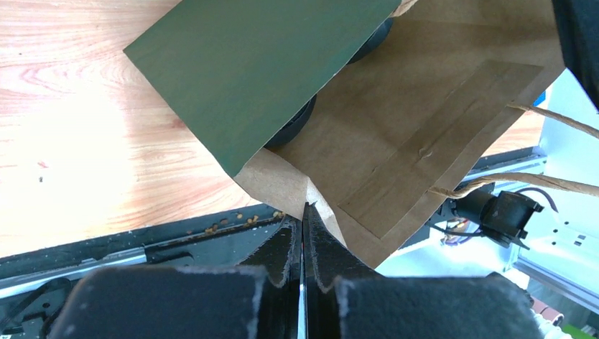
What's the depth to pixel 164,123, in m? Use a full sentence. The distance between the lens and pixel 164,123 is 0.336 m.
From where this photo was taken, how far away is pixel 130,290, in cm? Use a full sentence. In camera coordinates, pixel 130,290 has a depth of 3.3 cm.
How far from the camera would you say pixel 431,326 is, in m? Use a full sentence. Pixel 431,326 is at a depth of 0.030 m.
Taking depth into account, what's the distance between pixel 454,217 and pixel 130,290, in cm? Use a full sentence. Pixel 454,217 and pixel 130,290 are 67.5 cm apart.
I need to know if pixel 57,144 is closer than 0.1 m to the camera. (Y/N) N
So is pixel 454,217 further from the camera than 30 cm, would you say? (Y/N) Y
